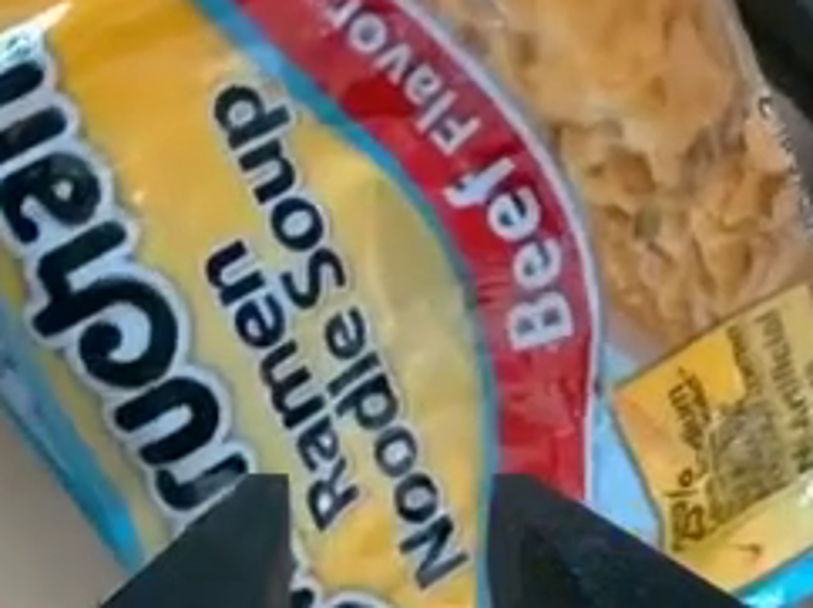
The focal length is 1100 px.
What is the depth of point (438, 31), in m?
0.126
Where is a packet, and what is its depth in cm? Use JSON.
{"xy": [290, 102], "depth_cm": 12.4}
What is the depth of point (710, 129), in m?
0.142
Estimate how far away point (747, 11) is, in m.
0.177
